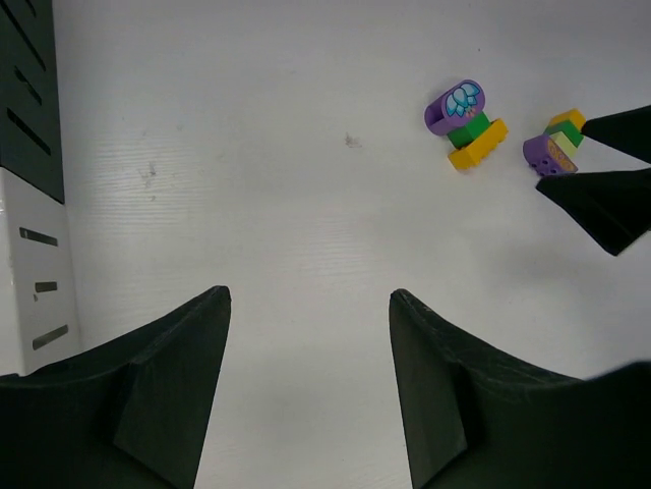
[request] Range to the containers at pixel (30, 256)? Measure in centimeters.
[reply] The camera is 22.0 centimeters from the containers at pixel (30, 256).
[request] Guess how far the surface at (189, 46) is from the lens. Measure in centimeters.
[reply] Around 35.6 centimeters.
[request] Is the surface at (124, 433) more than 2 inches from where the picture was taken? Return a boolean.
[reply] true
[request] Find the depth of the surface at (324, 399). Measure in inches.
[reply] 15.0 inches, roughly.
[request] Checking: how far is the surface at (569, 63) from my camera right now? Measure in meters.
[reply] It's 0.522 meters away.
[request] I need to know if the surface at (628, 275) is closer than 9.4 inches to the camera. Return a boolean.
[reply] false
